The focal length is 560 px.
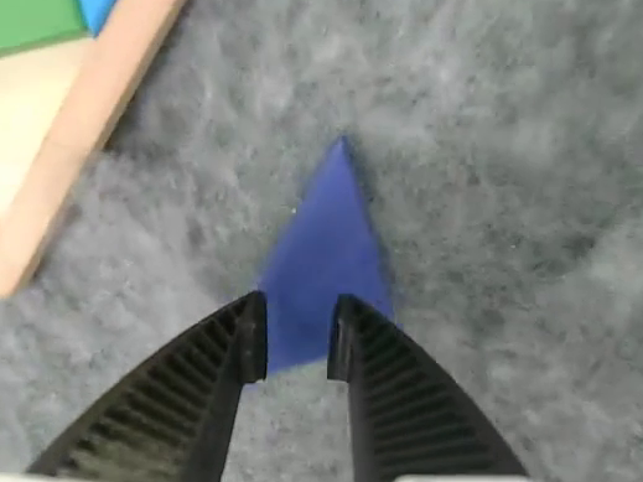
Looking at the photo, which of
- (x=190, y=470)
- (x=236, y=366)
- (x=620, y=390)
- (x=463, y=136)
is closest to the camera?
(x=190, y=470)

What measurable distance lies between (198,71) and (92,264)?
0.172ft

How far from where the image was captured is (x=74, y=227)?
0.13m

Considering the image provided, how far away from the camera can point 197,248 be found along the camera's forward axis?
0.438 feet

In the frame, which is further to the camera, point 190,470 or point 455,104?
point 455,104

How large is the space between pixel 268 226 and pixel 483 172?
0.05 meters

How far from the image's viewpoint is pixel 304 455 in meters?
0.15

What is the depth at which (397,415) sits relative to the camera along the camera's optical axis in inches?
3.66

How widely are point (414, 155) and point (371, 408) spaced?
6.2cm

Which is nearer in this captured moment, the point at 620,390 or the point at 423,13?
the point at 423,13

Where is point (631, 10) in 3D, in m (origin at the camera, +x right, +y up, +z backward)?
(0.068, 0.051, -0.126)

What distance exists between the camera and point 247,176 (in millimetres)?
130

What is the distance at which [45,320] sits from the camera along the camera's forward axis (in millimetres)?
136

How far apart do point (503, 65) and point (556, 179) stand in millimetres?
30

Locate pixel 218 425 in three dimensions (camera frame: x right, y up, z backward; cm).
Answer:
(-1.8, -3.2, -9.9)

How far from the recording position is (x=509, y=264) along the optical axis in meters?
0.14

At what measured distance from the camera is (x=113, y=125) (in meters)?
0.12

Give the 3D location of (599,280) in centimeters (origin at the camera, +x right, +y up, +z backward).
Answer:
(6.8, -1.0, -14.3)

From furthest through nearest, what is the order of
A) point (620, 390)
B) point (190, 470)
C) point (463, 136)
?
point (620, 390), point (463, 136), point (190, 470)

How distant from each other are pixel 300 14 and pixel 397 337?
0.07 m

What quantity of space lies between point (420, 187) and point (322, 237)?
27 mm

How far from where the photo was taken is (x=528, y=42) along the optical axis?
0.13m

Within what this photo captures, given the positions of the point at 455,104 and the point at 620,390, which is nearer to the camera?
the point at 455,104
